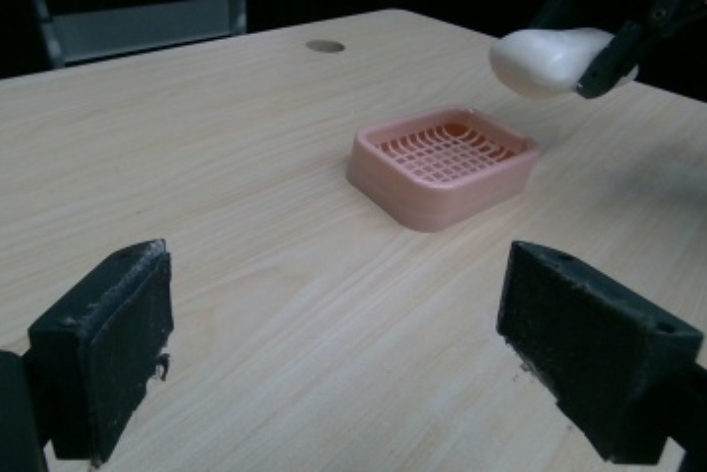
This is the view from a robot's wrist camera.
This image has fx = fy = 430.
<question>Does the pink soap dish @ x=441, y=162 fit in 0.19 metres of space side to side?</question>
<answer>yes</answer>
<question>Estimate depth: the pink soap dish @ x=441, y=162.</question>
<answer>30.7 centimetres</answer>
